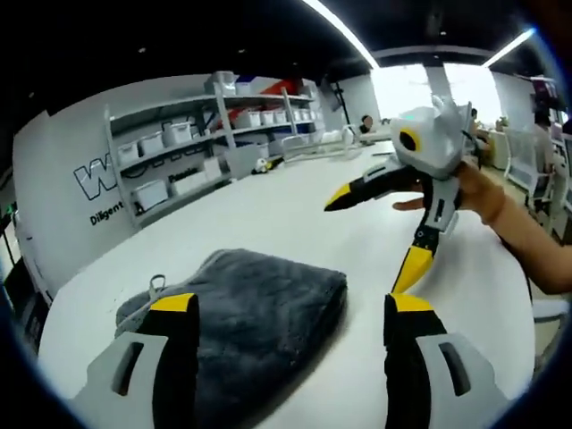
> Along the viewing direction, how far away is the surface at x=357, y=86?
471.2 centimeters
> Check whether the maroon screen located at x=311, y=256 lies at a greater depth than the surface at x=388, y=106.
Not in the image
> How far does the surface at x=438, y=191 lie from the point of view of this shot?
14.3 centimeters
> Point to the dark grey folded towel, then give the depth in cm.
x=255, y=313, 14.3 centimeters
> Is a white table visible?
Yes
